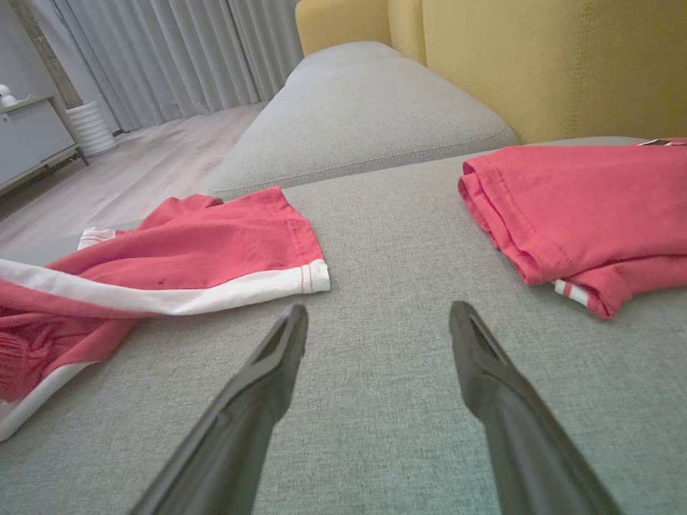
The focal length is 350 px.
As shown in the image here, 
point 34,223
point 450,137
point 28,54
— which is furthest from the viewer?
point 28,54

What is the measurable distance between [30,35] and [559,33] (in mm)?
3679

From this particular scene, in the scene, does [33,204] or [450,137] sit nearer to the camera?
[450,137]

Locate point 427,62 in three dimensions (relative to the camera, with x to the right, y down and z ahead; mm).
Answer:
(325, -750, 1388)

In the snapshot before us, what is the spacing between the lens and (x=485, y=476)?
126 mm

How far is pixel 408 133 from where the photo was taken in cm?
58.4

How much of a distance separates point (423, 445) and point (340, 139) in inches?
21.70

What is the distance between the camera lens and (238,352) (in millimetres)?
200

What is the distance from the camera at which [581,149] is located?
0.26 meters

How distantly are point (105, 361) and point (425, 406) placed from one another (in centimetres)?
19.2

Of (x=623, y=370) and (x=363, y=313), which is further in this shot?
(x=363, y=313)

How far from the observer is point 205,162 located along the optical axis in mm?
2088

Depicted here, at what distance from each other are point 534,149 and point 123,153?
10.694 ft

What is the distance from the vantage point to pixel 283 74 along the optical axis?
3428 millimetres

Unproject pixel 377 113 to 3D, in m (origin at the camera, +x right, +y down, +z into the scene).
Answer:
(0.063, -0.262, 0.661)

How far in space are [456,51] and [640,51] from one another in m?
0.62

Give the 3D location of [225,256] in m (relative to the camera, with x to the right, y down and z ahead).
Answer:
(-0.083, 0.000, 0.257)

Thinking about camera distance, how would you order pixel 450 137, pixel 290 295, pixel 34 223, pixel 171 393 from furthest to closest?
pixel 34 223
pixel 450 137
pixel 290 295
pixel 171 393

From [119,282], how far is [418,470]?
0.691 feet

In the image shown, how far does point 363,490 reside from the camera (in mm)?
132

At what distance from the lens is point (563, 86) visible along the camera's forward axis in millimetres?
482

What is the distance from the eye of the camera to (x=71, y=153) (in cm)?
265.0
